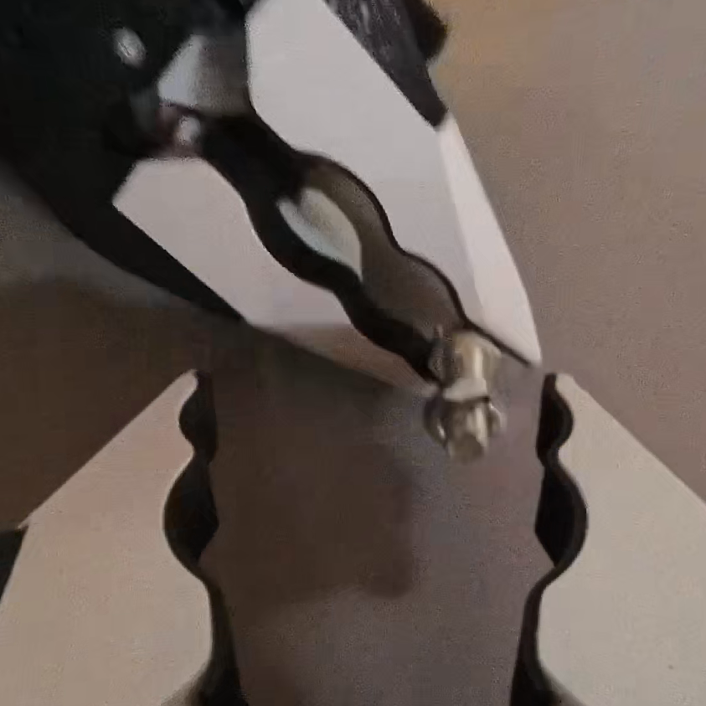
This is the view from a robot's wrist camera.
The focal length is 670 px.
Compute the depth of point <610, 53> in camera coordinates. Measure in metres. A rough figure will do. 0.26 metres.
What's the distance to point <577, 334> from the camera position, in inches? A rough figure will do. 8 inches.
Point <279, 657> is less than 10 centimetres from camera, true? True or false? False.
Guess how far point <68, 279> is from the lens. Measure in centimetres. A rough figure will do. 21 centimetres.
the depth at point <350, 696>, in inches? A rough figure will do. 6 inches.
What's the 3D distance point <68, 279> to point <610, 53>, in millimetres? 207 millimetres.
